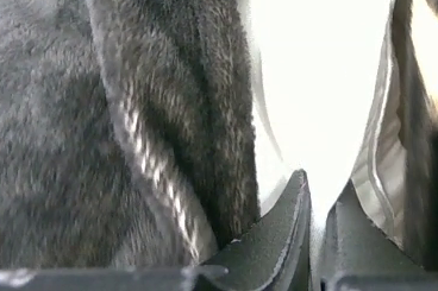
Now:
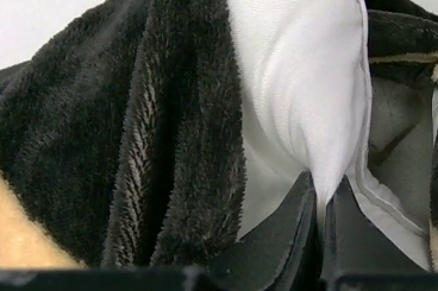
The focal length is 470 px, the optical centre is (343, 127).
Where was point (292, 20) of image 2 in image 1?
out of view
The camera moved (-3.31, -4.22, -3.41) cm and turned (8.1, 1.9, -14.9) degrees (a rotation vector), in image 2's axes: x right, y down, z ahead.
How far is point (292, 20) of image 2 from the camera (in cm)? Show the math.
Same point in image 1: out of view, so can't triangulate
Depth ~ 16.0 cm
